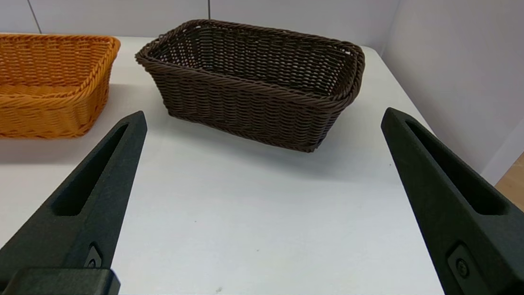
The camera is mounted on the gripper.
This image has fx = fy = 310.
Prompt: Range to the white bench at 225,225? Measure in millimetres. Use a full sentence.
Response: The camera sees the white bench at 225,225 at a depth of 303 mm.

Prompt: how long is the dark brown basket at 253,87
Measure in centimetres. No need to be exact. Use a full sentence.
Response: The object referred to as the dark brown basket at 253,87 is roughly 27 cm long.

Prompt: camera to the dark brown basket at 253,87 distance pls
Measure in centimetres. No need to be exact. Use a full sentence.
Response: Measured from the camera, the dark brown basket at 253,87 is 34 cm away.

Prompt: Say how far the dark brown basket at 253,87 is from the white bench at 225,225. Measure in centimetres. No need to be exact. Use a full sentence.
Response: The segment joining the dark brown basket at 253,87 and the white bench at 225,225 has a length of 15 cm.

